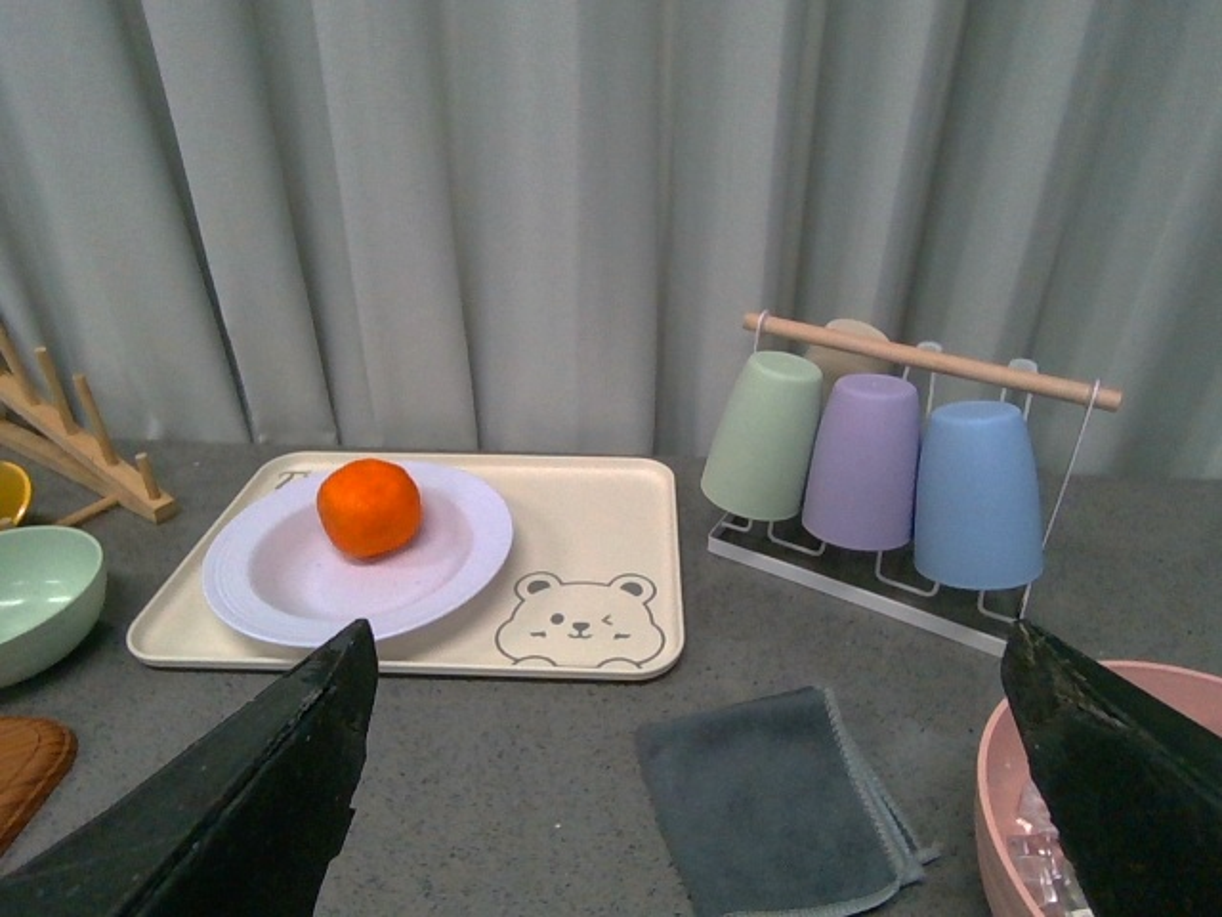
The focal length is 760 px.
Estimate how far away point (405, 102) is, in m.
0.583
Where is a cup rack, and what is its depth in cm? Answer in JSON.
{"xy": [778, 549], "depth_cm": 60.0}
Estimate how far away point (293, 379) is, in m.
0.719
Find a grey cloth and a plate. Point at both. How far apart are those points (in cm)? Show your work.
Grey cloth: at (778, 822), depth ≈ 39.4 cm
Plate: at (281, 587), depth ≈ 56.9 cm
Difference in the image plane ≈ 34.8 cm
Depth difference = 56.9 - 39.4 = 17.5 cm
Total distance = sqrt(difference in the image plane^2 + depth difference^2) = sqrt(34.8^2 + 17.5^2) = 39.0 cm
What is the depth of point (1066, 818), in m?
0.085
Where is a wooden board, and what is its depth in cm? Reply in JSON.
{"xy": [35, 746], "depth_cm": 43.2}
